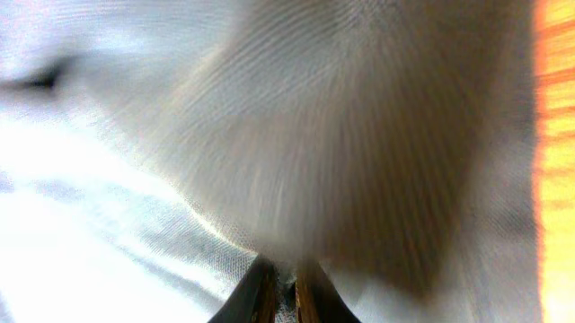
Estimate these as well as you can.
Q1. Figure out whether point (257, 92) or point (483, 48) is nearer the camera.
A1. point (483, 48)

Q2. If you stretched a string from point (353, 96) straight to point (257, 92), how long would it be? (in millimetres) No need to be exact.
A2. 35 mm

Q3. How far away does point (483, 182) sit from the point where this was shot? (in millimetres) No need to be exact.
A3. 96 mm

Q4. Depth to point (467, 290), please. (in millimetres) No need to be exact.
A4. 115 mm

